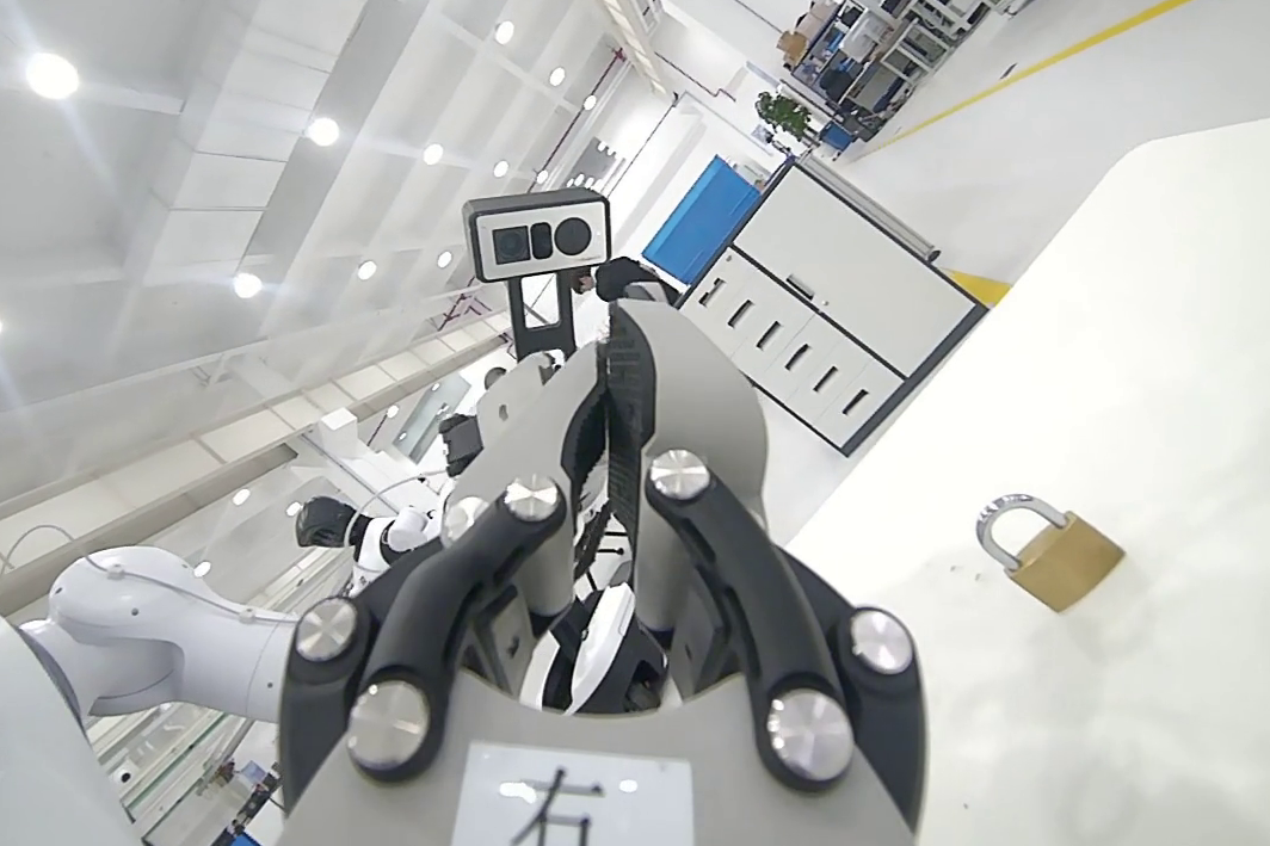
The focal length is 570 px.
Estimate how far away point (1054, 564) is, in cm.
26.3
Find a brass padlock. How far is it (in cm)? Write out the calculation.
Pixel: (1058, 559)
Edge pixels: (1015, 582), (1068, 512)
Span in the image = sqrt((1068 - 1015)^2 + (582 - 512)^2) = 88 px
True span: about 4.3 cm
Distance from the camera = focal length * true span / span in the image = 570 * 4.3 / 88 = 27.9 cm
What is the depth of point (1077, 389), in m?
0.352
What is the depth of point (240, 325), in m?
4.380
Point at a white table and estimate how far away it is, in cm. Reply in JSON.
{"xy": [1181, 751], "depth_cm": 18.2}
